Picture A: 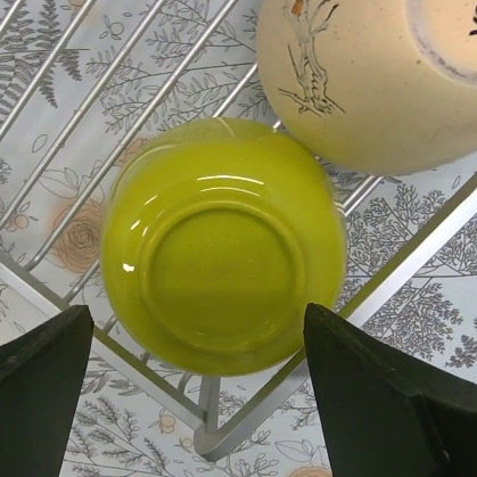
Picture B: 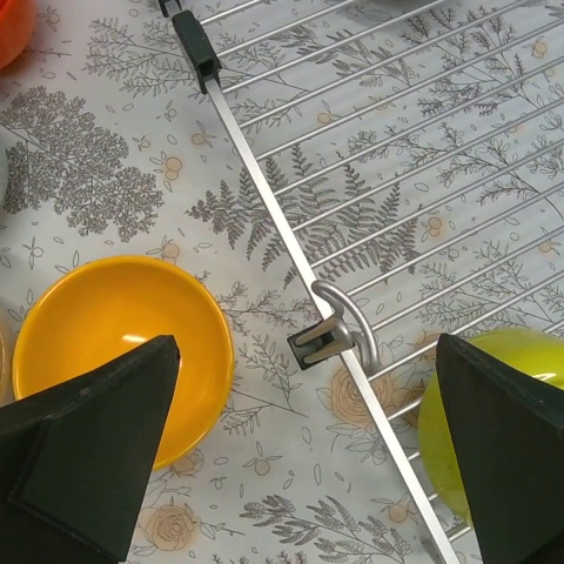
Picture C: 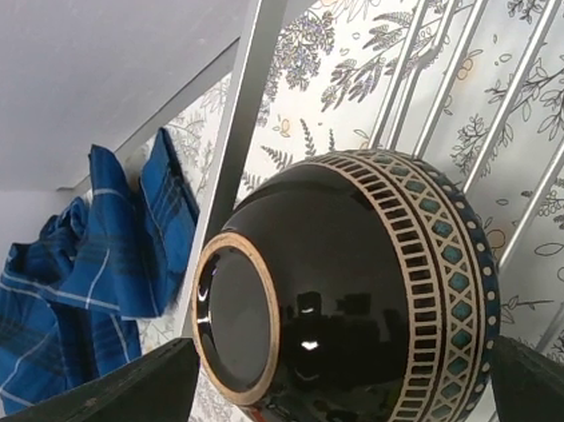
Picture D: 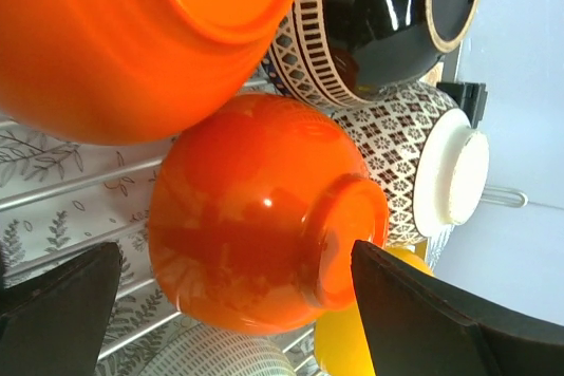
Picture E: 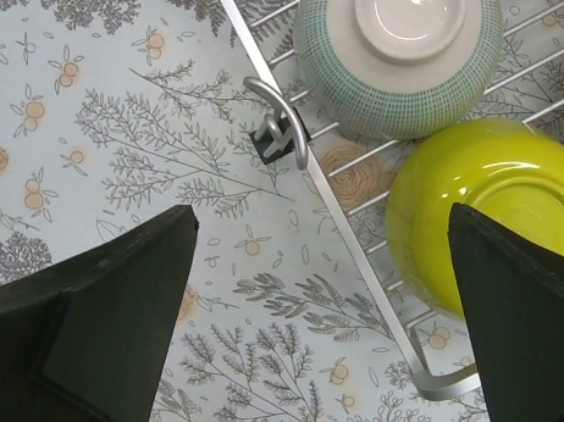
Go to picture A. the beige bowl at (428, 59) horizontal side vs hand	right
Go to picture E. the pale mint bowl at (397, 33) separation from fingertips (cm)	9.6
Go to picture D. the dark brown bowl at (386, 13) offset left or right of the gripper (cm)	right: 5.4
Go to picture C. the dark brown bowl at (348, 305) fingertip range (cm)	1.7
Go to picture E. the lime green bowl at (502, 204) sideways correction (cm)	right: 7.9
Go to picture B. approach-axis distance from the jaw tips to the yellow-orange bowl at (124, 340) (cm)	6.7
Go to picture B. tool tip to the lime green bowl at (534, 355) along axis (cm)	3.5
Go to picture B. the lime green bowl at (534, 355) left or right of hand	right
